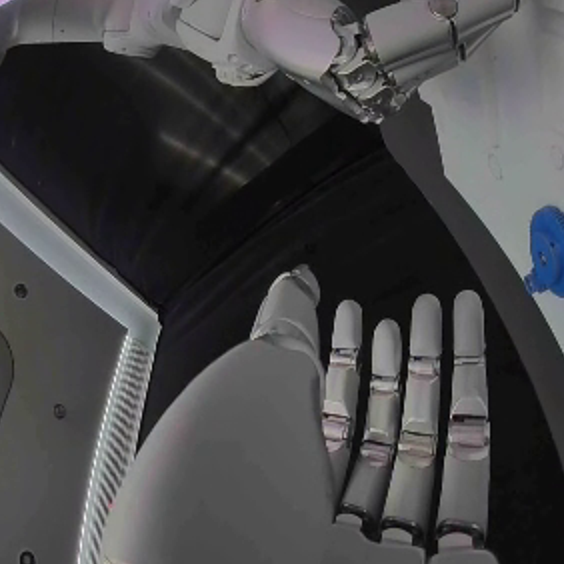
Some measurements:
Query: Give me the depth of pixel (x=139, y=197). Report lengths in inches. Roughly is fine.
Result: 47in or so.
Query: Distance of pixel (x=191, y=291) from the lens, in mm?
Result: I'd say 1496mm.
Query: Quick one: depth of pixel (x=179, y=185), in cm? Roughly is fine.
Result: It's about 119cm away.
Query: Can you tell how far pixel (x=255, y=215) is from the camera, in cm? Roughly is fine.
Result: Estimated at 131cm.
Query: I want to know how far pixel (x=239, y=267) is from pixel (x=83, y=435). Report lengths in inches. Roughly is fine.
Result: Looks like 39in.
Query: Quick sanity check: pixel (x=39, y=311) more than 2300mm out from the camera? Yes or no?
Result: no
